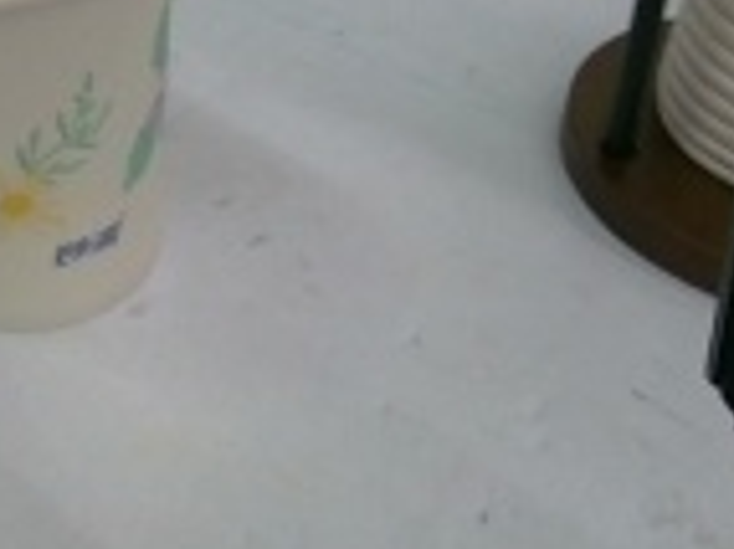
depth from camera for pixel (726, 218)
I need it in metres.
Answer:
0.246 metres
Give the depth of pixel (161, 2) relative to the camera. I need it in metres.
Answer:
0.188 metres
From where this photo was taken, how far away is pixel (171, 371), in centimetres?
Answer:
21.5 centimetres
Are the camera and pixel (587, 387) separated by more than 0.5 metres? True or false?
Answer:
false
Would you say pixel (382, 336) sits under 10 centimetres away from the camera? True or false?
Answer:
false
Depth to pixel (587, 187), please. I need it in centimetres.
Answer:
25.9 centimetres
